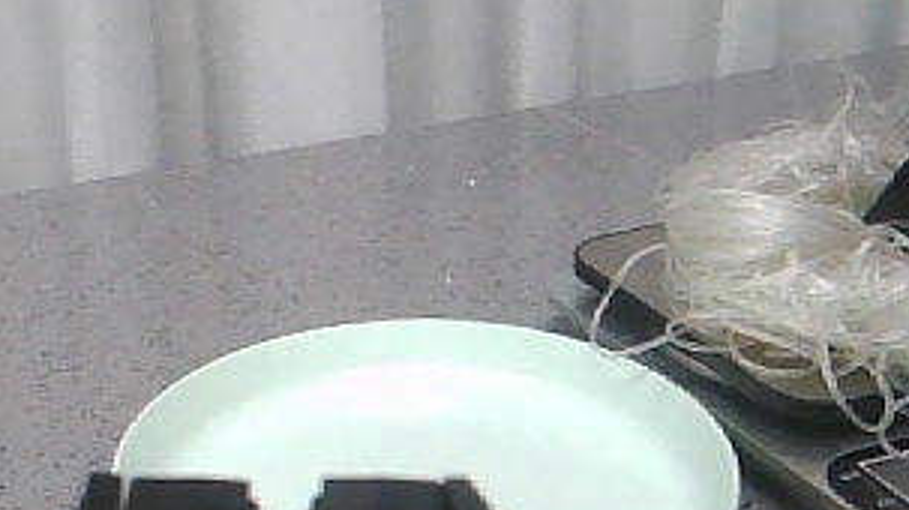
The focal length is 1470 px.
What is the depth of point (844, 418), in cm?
43.1
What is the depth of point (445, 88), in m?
0.845
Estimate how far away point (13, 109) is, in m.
0.763
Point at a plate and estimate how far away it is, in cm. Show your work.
Position in the image: (607, 472)
Endpoints: (115, 464), (735, 487)
Span in pixels = sqrt((735 - 115)^2 + (487 - 464)^2) = 620 px
True span: about 18.2 cm
Distance from the camera = focal length * true span / span in pixels = 1470 * 18.2 / 620 = 43.2 cm
